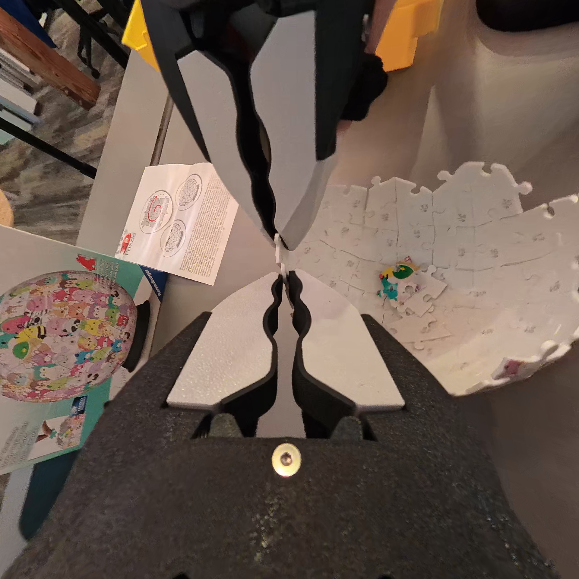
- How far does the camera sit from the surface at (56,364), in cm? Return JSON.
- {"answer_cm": 21.7}
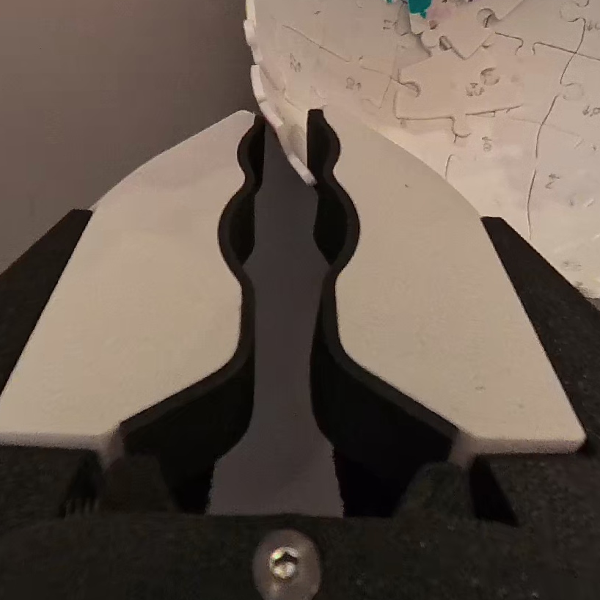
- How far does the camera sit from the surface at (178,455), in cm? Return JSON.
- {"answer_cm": 7.6}
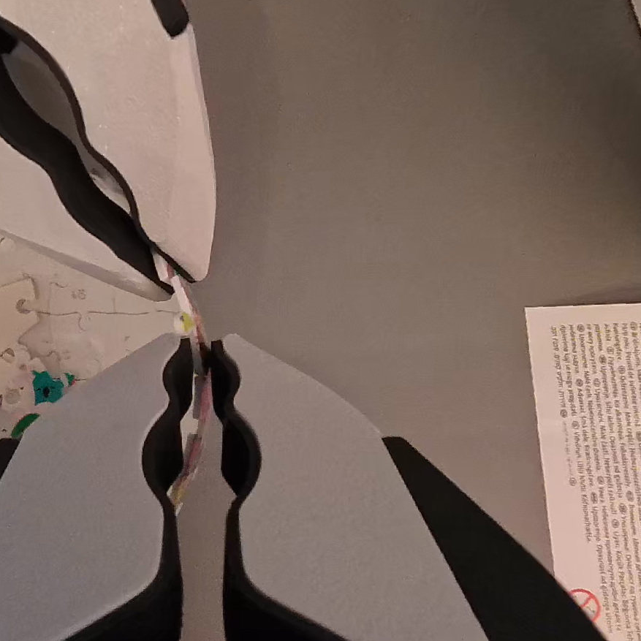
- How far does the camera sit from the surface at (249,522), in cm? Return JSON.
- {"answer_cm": 7.8}
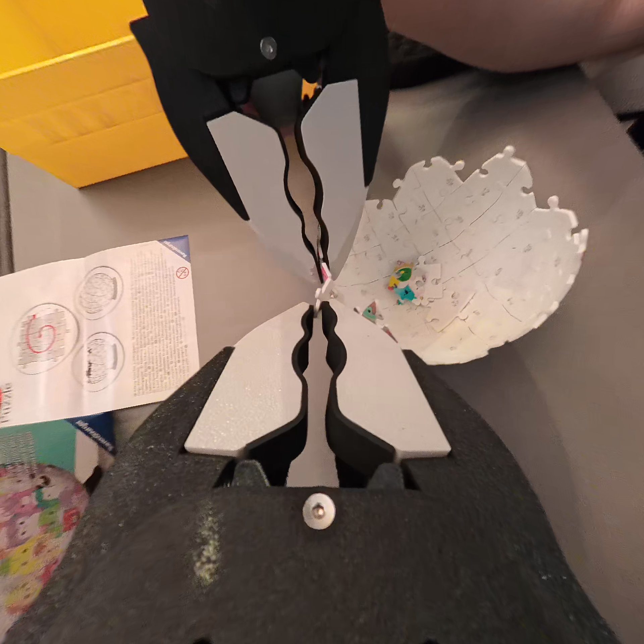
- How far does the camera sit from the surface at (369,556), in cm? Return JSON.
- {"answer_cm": 4.4}
